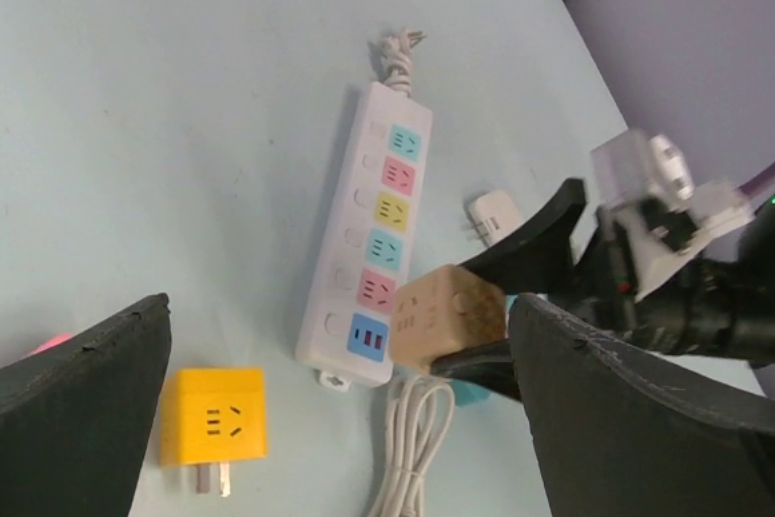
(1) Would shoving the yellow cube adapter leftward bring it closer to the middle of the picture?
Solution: No.
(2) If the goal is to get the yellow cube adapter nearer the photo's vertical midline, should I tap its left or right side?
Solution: Left.
